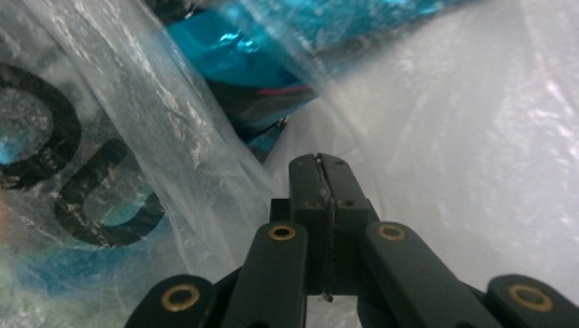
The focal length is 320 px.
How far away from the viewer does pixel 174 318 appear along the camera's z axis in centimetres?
4.9

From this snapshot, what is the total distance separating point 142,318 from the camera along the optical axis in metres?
0.05

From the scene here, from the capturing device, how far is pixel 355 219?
0.08 metres

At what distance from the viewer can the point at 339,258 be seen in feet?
0.26

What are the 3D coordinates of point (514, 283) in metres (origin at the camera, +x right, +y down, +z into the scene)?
(0.041, 0.022, 0.057)

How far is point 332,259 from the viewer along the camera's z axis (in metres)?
0.08

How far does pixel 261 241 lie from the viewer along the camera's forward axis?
6.9 cm

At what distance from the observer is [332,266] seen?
0.08 meters

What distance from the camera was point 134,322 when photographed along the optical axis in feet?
0.16

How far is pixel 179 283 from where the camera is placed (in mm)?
57
